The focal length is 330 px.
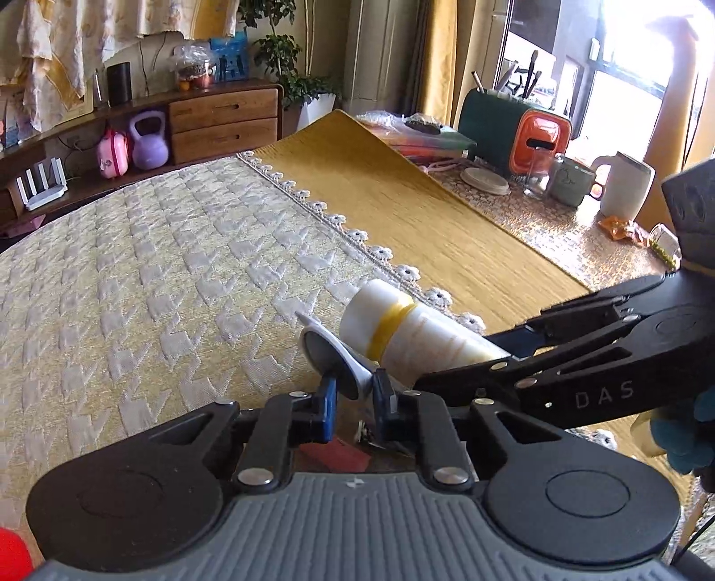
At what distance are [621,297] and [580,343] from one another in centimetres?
7.1

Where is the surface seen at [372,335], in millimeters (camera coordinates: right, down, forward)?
(10, 19, 173)

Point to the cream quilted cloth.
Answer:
(148, 277)

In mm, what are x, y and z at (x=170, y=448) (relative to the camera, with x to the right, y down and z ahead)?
(-41, 33, 61)

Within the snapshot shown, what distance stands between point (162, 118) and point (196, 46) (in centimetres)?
40.9

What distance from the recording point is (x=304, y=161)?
1.500ft

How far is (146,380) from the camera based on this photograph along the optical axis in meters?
0.178

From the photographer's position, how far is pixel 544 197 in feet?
1.613

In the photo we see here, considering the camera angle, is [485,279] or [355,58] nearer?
[485,279]

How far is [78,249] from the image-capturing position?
0.874 ft

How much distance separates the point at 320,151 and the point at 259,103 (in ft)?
3.585

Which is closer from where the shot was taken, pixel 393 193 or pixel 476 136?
pixel 393 193

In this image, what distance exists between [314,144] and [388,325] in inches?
15.85

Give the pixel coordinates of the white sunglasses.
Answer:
(333, 357)

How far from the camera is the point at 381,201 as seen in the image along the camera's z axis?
1.247 feet

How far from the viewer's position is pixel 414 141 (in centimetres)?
47.7

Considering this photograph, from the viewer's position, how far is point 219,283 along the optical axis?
0.250m

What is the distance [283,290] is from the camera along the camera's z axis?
0.252 meters

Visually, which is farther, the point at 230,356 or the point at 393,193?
the point at 393,193
